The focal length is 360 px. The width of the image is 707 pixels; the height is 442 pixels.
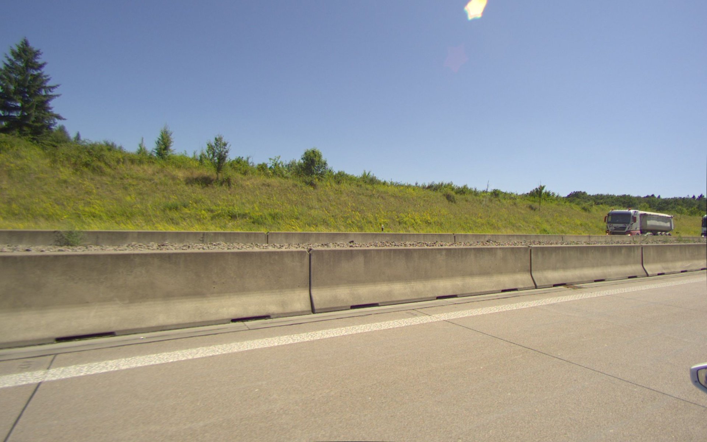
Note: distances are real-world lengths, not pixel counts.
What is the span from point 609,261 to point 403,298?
8186 millimetres

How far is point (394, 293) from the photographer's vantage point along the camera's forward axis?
6.85 m

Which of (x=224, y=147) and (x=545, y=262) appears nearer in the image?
(x=545, y=262)

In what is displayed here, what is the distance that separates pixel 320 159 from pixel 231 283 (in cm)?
3569

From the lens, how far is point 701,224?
46.0m

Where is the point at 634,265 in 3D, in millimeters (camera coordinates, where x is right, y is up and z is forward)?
(9263, -1315, 12064)

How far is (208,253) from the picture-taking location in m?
5.27

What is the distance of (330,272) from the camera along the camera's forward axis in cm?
630

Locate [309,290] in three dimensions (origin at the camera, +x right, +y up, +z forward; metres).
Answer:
(-0.79, -1.06, 6.03)

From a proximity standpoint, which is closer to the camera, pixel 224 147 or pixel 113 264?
pixel 113 264

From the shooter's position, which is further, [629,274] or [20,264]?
[629,274]

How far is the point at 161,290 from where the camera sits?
4.97m

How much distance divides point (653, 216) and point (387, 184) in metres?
31.1

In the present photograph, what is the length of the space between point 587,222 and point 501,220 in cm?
2278

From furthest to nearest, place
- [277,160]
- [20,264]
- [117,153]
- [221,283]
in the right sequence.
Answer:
[277,160] > [117,153] > [221,283] > [20,264]

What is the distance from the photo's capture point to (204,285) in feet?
17.3

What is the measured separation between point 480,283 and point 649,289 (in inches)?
182

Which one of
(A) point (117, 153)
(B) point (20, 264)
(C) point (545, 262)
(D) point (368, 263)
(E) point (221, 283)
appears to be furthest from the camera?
(A) point (117, 153)

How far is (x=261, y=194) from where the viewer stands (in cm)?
3230

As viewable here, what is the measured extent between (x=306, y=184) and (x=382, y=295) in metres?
30.6

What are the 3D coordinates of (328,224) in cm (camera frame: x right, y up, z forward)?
(-242, -7, 3156)

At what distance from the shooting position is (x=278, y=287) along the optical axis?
19.1 feet

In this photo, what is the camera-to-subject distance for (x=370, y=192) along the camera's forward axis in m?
39.9
